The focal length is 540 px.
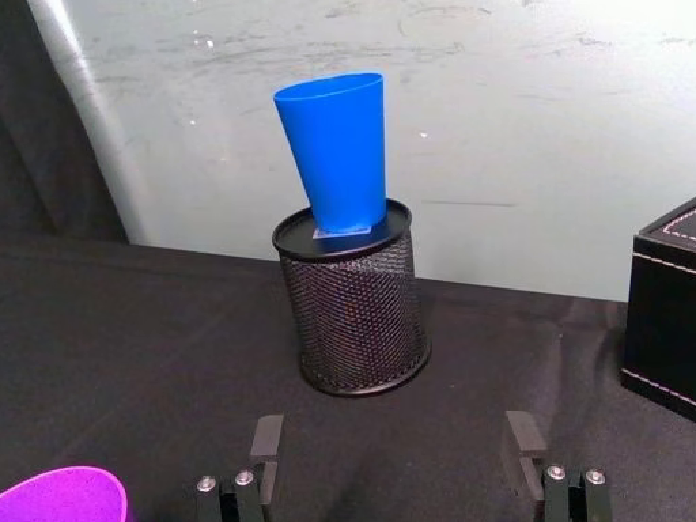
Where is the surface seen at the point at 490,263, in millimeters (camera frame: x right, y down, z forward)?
(187, 3, 702)

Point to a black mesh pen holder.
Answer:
(356, 303)

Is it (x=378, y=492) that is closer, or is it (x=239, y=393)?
(x=378, y=492)

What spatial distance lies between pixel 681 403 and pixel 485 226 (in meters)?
0.428

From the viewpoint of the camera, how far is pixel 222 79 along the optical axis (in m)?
0.790

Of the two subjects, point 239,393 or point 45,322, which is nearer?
point 239,393

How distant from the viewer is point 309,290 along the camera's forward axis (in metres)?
0.301

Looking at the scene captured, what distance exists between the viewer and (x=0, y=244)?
0.698 m

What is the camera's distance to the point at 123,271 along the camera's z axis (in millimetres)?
557

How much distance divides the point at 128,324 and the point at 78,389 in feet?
0.271

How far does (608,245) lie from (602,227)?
2.3 cm

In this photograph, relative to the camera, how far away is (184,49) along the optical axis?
0.801 m

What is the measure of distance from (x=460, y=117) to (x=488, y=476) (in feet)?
1.520

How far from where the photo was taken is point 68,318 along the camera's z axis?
0.484 metres

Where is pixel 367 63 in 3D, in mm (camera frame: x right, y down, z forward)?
(24, -243, 655)

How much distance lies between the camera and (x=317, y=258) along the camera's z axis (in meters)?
0.286

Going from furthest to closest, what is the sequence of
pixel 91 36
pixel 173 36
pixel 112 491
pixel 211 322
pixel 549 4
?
pixel 91 36, pixel 173 36, pixel 549 4, pixel 211 322, pixel 112 491

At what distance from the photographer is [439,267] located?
29.41 inches

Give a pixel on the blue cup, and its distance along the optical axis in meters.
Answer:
(336, 150), 0.285 meters
